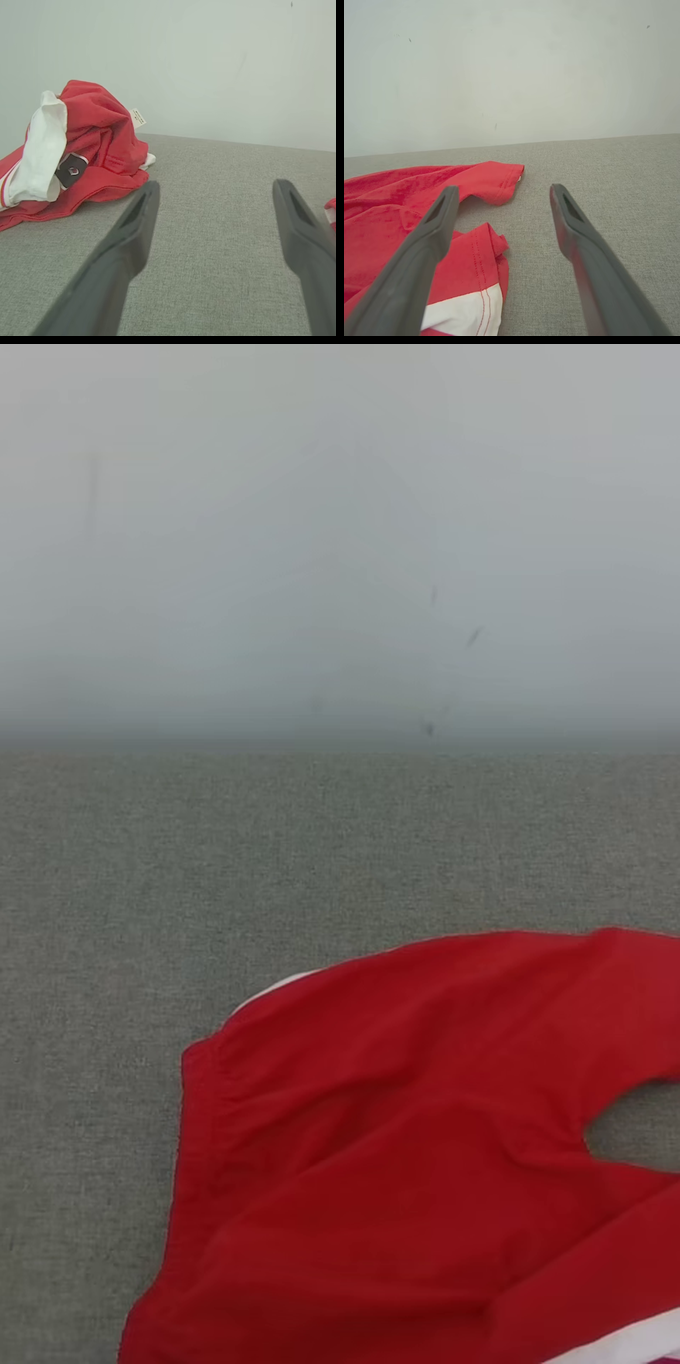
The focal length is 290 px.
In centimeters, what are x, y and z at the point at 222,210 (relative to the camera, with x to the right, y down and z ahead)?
(6.1, 4.8, 30.9)

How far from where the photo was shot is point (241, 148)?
18.49 inches

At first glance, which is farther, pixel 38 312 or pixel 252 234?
pixel 252 234

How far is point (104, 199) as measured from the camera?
31.5 centimetres

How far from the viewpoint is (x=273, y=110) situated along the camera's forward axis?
0.63m

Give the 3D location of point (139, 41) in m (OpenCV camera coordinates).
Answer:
(-0.060, -0.273, 0.634)

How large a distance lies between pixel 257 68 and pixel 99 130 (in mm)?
427

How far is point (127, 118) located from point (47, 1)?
19.04 inches

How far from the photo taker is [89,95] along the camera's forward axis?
317mm

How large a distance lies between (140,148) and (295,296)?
0.822 feet

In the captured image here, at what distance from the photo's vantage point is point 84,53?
672mm

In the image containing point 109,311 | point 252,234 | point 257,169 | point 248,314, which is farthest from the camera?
point 257,169

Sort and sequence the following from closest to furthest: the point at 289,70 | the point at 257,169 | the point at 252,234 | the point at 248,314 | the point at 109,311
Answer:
1. the point at 109,311
2. the point at 248,314
3. the point at 252,234
4. the point at 257,169
5. the point at 289,70

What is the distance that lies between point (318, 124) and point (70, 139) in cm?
55.0

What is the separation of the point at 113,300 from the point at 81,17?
27.27 inches

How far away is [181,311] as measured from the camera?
216mm

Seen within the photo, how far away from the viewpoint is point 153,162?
41.4 centimetres

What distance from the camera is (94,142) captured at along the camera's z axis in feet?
1.04

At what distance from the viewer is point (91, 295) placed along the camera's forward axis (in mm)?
67

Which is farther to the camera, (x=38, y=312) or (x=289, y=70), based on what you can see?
(x=289, y=70)

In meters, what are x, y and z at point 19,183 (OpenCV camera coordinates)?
(-0.139, 0.015, 0.289)

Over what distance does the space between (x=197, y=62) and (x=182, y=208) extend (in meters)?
0.41

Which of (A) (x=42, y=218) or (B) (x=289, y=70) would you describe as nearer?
(A) (x=42, y=218)
